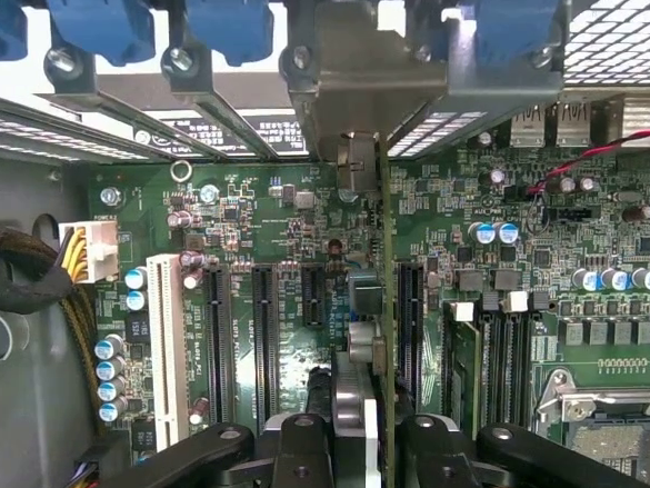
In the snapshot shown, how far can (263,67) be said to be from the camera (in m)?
0.07

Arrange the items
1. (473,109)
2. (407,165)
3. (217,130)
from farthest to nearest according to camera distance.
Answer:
(407,165)
(217,130)
(473,109)

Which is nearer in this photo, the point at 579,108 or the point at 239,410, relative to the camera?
the point at 579,108

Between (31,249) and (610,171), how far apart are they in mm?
226

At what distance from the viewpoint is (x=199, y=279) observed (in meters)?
0.18

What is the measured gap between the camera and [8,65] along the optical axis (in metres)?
0.07

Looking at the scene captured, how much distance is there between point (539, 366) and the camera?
0.19m

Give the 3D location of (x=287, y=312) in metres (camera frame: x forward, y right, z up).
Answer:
(0.188, -0.016, -0.030)

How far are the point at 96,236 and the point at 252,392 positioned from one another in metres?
0.09

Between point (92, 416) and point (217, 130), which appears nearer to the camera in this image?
point (217, 130)

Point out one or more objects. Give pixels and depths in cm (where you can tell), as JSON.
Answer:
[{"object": "gpu", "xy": [386, 312]}, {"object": "blue slot clips", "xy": [226, 16], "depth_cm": 6.3}]

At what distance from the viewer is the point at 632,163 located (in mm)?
170

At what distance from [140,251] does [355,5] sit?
148 millimetres

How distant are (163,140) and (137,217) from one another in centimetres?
6.0

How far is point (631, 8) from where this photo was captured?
0.09 metres

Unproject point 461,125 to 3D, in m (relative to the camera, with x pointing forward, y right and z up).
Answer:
(0.103, 0.032, 0.028)

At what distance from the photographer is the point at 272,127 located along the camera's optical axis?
11.8 cm

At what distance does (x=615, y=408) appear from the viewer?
188mm
